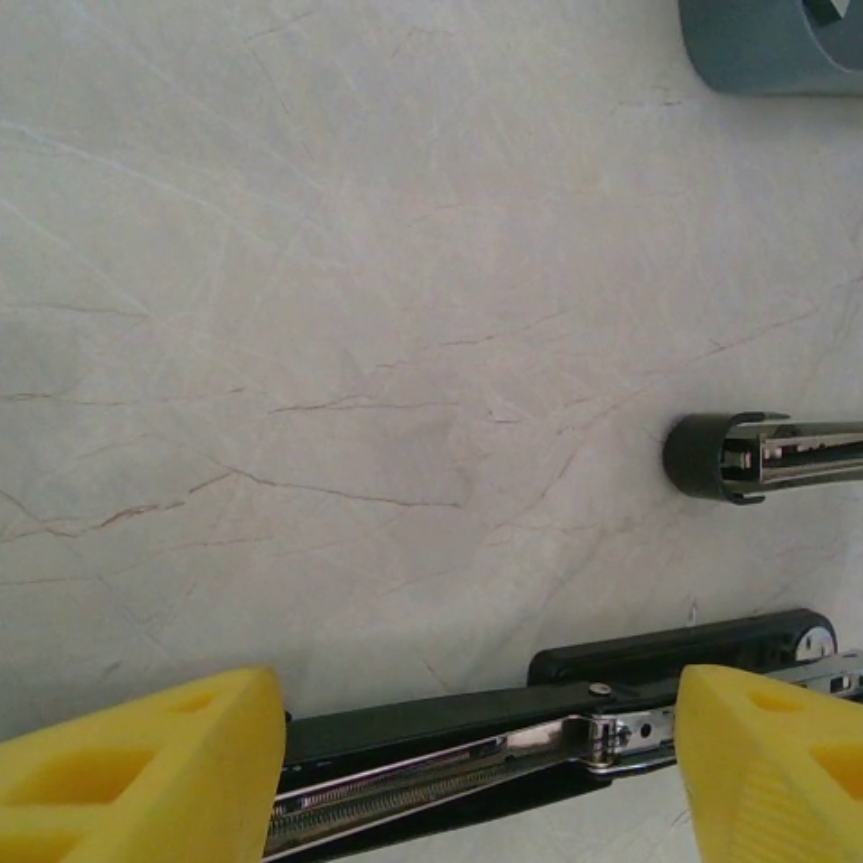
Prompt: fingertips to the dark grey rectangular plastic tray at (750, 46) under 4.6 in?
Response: No.

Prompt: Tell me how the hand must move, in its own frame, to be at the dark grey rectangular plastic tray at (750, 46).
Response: Right 3.1 in, up 3.3 in, forward 6.5 in.

